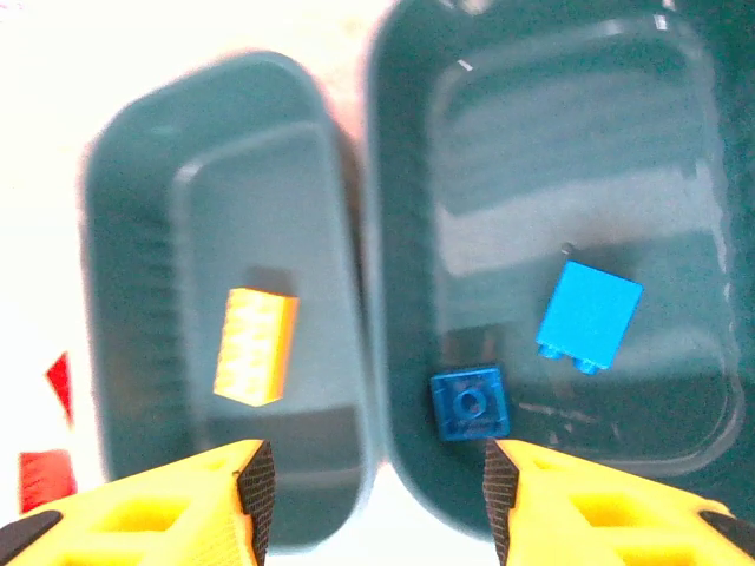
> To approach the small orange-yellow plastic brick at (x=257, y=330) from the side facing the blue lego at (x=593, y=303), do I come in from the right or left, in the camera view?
right
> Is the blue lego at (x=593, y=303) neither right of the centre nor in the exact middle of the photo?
no
